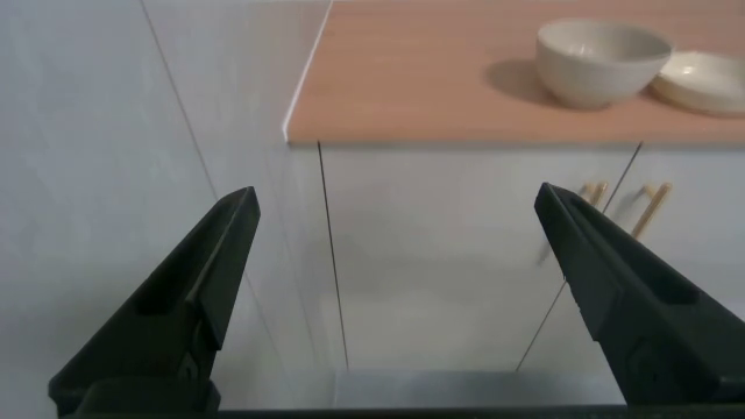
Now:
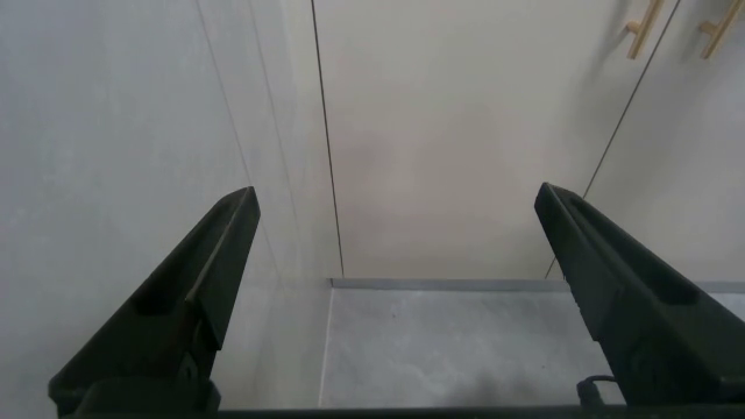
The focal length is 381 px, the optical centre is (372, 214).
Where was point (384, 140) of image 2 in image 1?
[382, 290]
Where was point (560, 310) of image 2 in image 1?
[530, 383]
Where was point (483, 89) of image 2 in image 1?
[456, 265]
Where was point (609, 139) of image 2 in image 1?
[556, 287]
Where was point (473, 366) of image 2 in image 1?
out of view
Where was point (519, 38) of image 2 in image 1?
[481, 241]
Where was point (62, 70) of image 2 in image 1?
out of view
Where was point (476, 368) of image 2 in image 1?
out of view
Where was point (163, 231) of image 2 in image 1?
out of view
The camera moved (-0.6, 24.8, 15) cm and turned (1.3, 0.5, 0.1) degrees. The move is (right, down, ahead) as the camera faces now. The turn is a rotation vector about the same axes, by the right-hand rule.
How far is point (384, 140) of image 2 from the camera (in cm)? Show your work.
Match in image 1: (382, 290)
Lens distortion: small
Without the rotation = (382, 290) rotated by (-1.3, -0.5, -0.1) degrees = (379, 299)
Parallax in y = 299 - 140 = 159 px
Pixels from centre = 299 - 214 = 85 px
Depth = (focal length * move down - pixels from centre * move ahead) / parallax = (381 * 24.8 - 85 * 15) / 159 = (9448.8 - 1275) / 159 = 8173.8 / 159 = 51.4 cm
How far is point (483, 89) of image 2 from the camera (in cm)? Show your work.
Match in image 1: (456, 265)
Lens distortion: small
Without the rotation = (456, 265) rotated by (-1.3, -0.5, -0.1) degrees = (453, 274)
Parallax in y = 274 - 89 = 185 px
Pixels from centre = 274 - 214 = 60 px
Depth = (focal length * move down - pixels from centre * move ahead) / parallax = (381 * 24.8 - 60 * 15) / 185 = (9448.8 - 900) / 185 = 8548.8 / 185 = 46.2 cm
